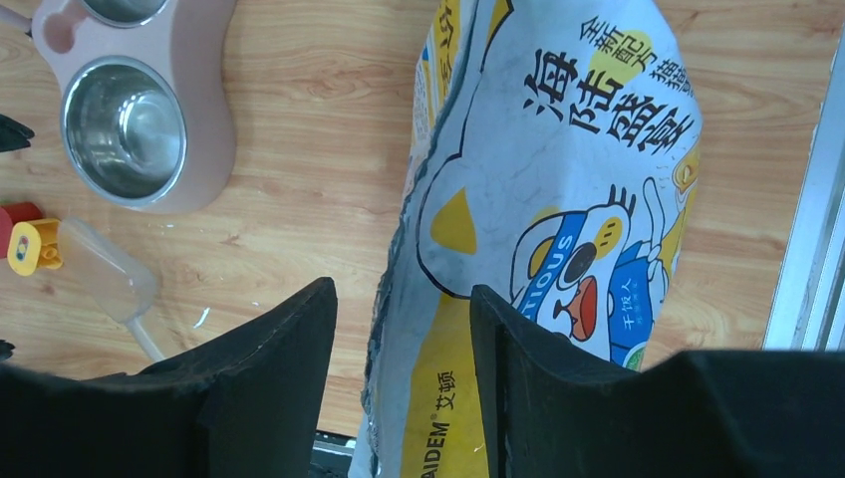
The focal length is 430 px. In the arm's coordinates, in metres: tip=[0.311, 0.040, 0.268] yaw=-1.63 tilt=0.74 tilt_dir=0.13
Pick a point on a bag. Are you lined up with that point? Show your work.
Bag: pixel (508, 97)
Going straight down, the gripper lands at: (401, 288)
Gap right in the picture ≈ 0.035 m
Gap up in the picture ≈ 0.064 m
Picture right, in the arm's axes = (cos(yaw), sin(yaw)) = (cos(-1.63), sin(-1.63)) = (-0.059, -0.998)
Picture up, in the arm's axes = (-sin(yaw), cos(yaw)) = (0.998, -0.059)
Move = gap right · picture right + gap up · picture up = 0.035 · (-0.059, -0.998) + 0.064 · (0.998, -0.059) = (0.062, -0.039) m
Target = tip + move = (0.311, 0.040) + (0.062, -0.039) = (0.373, 0.001) m
Length of the move = √(0.062² + (-0.039)²) = 0.073 m
Lined up (within 0.02 m)? 0.073 ≥ 0.02, so no
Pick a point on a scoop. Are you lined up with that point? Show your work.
Scoop: pixel (122, 284)
Going straight down, the gripper lands at: (401, 288)
Gap right in the picture ≈ -0.352 m
Gap up in the picture ≈ -0.073 m
Picture right, in the arm's axes = (cos(yaw), sin(yaw)) = (cos(-1.63), sin(-1.63)) = (-0.059, -0.998)
Picture up, in the arm's axes = (-sin(yaw), cos(yaw)) = (0.998, -0.059)
Move = gap right · picture right + gap up · picture up = -0.352 · (-0.059, -0.998) + (-0.073) · (0.998, -0.059) = (-0.052, 0.356) m
Target = tip + move = (0.311, 0.040) + (-0.052, 0.356) = (0.259, 0.396) m
Length of the move = √((-0.052)² + 0.356²) = 0.360 m
Lined up (within 0.02 m)? 0.360 ≥ 0.02, so no
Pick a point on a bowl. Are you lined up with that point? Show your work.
Bowl: pixel (125, 134)
Going straight down, the gripper lands at: (401, 288)
Gap right in the picture ≈ -0.337 m
Gap up in the picture ≈ 0.080 m
Picture right, in the arm's axes = (cos(yaw), sin(yaw)) = (cos(-1.63), sin(-1.63)) = (-0.059, -0.998)
Picture up, in the arm's axes = (-sin(yaw), cos(yaw)) = (0.998, -0.059)
Move = gap right · picture right + gap up · picture up = -0.337 · (-0.059, -0.998) + 0.080 · (0.998, -0.059) = (0.100, 0.332) m
Target = tip + move = (0.311, 0.040) + (0.100, 0.332) = (0.411, 0.372) m
Length of the move = √(0.100² + 0.332²) = 0.347 m
Lined up (within 0.02 m)? 0.347 ≥ 0.02, so no
